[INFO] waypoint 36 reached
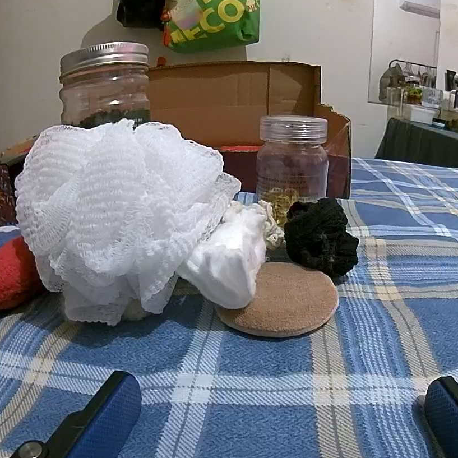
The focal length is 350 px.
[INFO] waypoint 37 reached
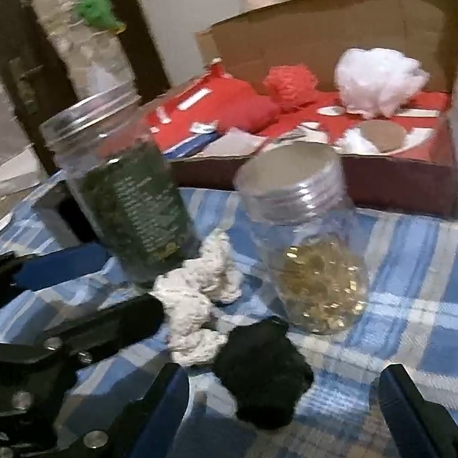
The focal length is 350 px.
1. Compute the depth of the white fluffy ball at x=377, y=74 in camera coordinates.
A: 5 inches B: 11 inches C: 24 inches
B
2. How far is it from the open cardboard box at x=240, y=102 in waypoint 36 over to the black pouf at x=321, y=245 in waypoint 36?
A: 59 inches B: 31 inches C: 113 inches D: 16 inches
D
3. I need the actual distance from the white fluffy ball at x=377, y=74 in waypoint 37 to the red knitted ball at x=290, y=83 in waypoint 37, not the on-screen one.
4 inches
